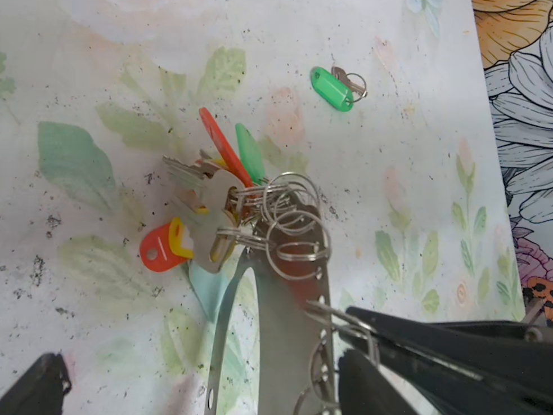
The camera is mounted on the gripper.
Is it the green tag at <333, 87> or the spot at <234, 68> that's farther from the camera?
green tag at <333, 87>
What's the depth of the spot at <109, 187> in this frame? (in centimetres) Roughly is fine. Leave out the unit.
19
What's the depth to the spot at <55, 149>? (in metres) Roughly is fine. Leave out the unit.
0.17
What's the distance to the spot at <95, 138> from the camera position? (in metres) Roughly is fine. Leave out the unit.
0.18
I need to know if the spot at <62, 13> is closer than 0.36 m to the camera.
Yes.
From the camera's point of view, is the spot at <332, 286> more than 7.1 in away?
Yes.
